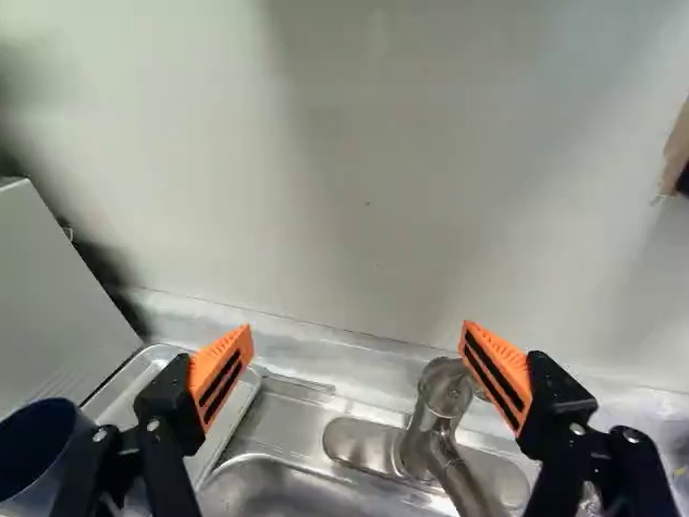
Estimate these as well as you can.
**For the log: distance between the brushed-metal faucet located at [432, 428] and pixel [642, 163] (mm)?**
283

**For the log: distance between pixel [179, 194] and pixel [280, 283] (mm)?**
170

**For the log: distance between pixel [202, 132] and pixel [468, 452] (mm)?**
502

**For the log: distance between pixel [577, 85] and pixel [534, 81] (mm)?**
29

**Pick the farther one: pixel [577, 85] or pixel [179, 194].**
pixel [179, 194]

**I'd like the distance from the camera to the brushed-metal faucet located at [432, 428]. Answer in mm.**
239

